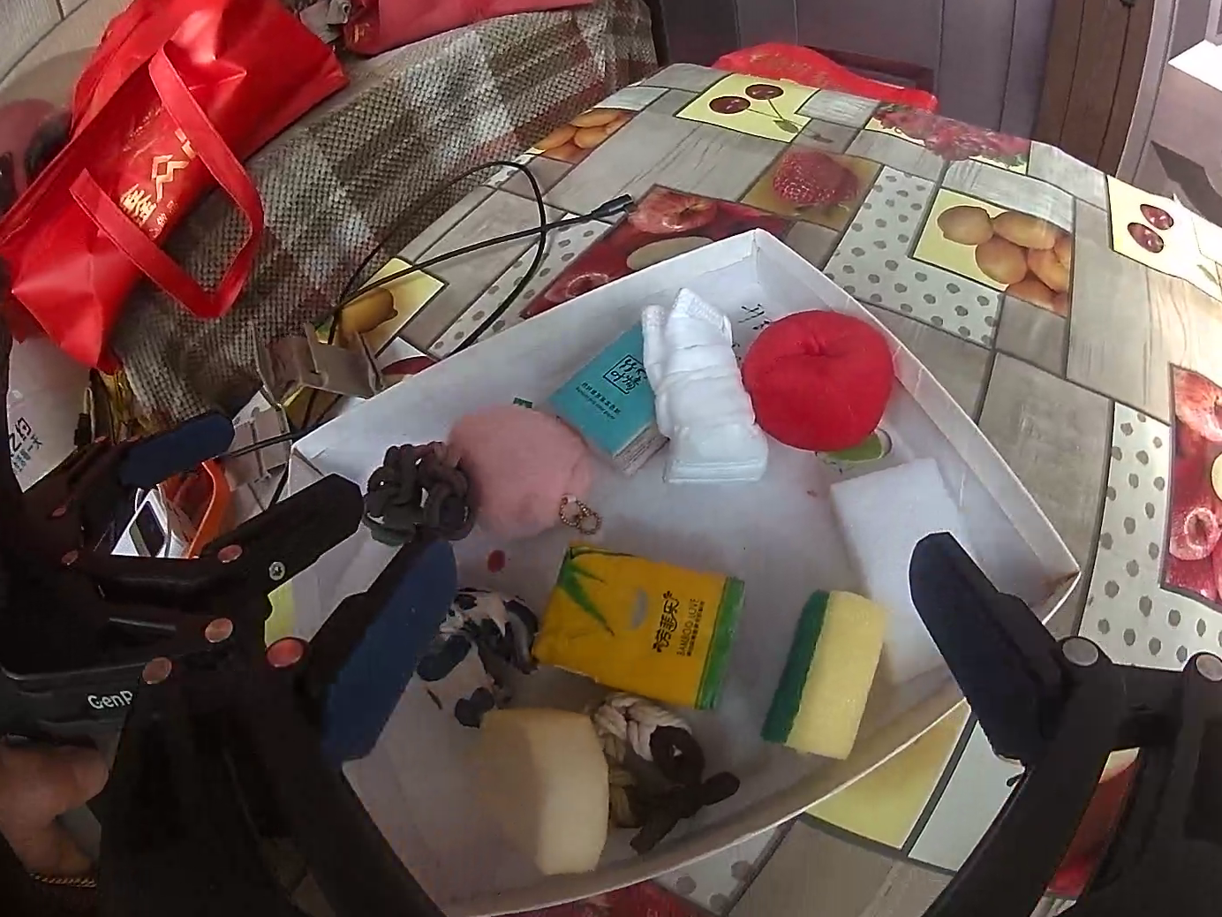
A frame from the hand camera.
1. Distance of the white shallow box @ x=972, y=434 from the lens? No need to be exact.
The white shallow box @ x=972, y=434 sits about 8 inches away.
2. What's the grasp width for the red ball @ x=818, y=376? No need to be exact.
About 3 inches, judging by the image.
